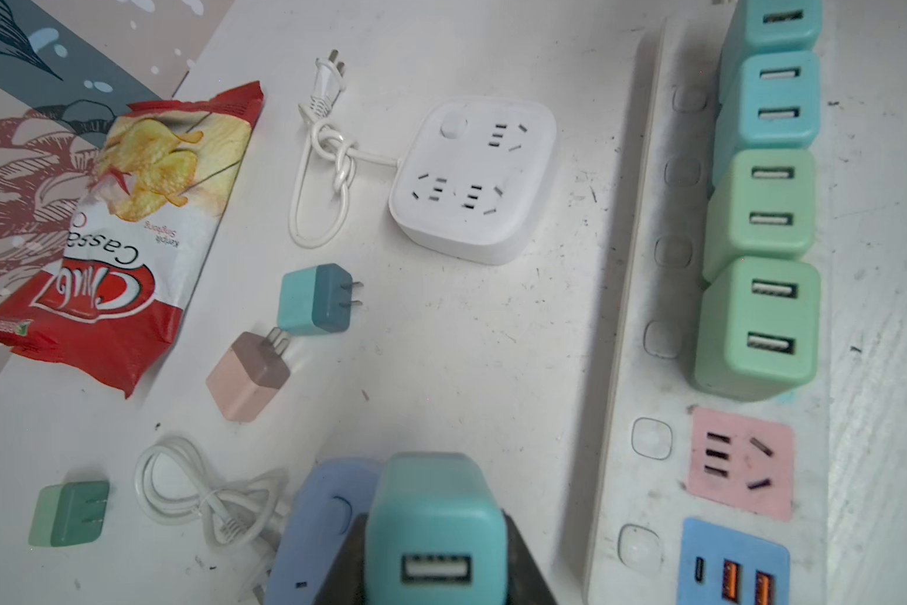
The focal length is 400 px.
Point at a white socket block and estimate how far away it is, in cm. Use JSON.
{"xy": [471, 186], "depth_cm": 24.5}
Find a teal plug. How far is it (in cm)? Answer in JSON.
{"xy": [436, 540], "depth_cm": 6.8}
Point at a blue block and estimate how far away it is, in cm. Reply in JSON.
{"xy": [710, 543], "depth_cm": 15.5}
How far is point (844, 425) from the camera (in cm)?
17.4
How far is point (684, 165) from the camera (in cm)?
20.1
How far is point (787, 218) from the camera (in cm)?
14.0
